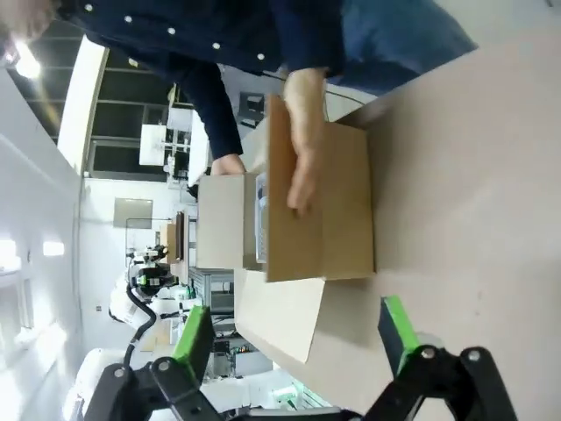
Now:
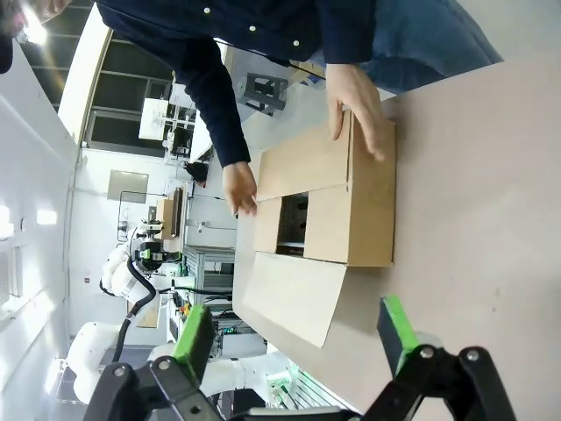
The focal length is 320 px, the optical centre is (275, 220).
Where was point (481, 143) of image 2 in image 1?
[451, 141]
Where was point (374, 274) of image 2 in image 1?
[358, 285]
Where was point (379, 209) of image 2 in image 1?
[355, 219]
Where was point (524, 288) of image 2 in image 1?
[507, 289]
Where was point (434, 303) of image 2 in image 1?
[418, 311]
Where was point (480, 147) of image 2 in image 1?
[450, 146]
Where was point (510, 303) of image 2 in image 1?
[494, 305]
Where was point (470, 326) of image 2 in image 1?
[455, 332]
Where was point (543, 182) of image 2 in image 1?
[518, 175]
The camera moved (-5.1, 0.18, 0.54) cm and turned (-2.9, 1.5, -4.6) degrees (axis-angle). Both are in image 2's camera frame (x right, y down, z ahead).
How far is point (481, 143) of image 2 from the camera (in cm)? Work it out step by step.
In image 1: (451, 141)
Lens distortion: too large to triangulate
Estimated depth ≈ 36.5 cm
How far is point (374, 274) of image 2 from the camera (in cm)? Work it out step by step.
In image 1: (358, 285)
Lens distortion: small
With the camera's turn undone = (358, 285) rotated by (2.9, -1.5, 4.6) degrees = (344, 274)
Disparity in x = 344 - 374 = -30 px
Pixels from centre = 344 - 275 = 69 px
Depth = (focal length × move right - pixels from centre × move ahead) / disparity = (320 × (-5.1) - 69 × 0.54) / (-30) = (-1632 - 37.26) / (-30) = -1669.26 / (-30) = 55.6 cm
